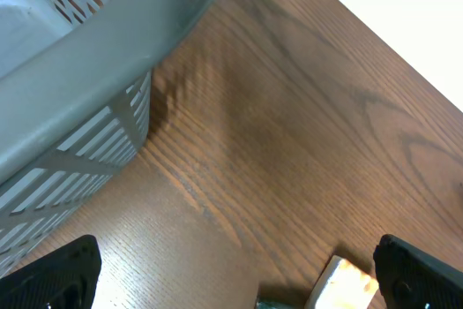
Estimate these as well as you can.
how far to the grey basket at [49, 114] from gripper tips in each direction
5.0 cm to the left, 4.7 cm up and 0.3 cm forward
